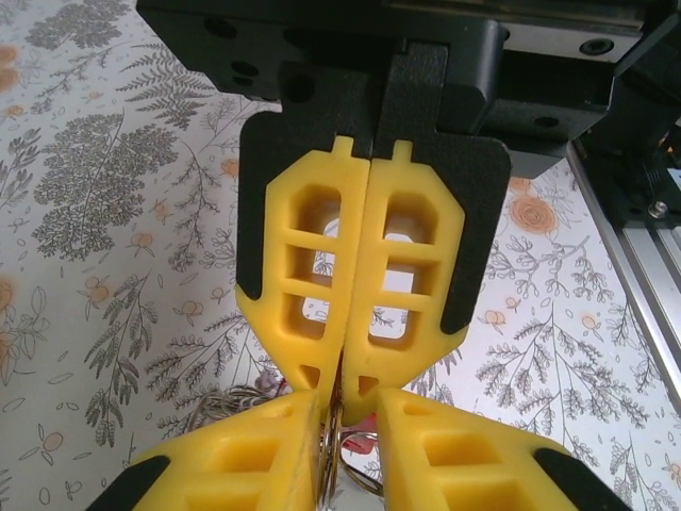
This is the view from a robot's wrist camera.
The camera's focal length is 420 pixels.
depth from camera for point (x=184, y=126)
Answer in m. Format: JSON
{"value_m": 0.366}
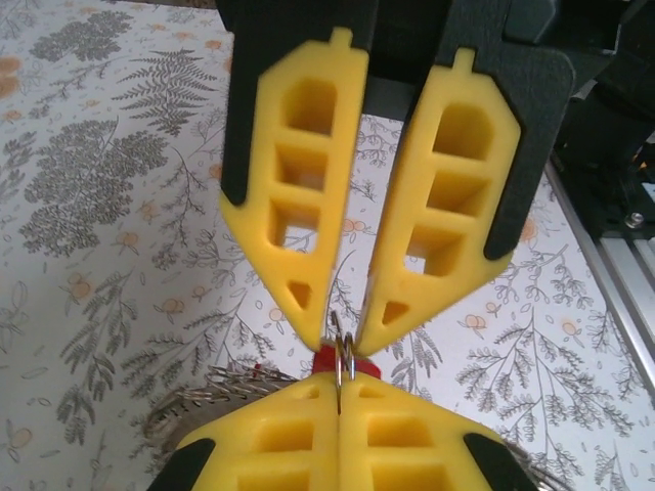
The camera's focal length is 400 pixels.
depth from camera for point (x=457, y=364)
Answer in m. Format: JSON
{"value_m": 0.253}
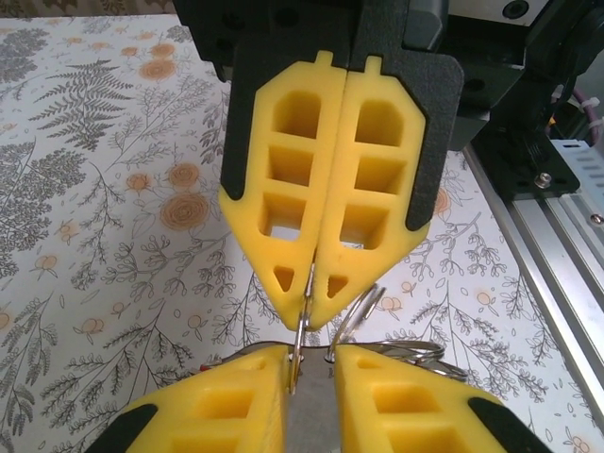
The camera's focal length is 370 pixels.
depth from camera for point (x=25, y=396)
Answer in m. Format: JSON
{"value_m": 0.218}
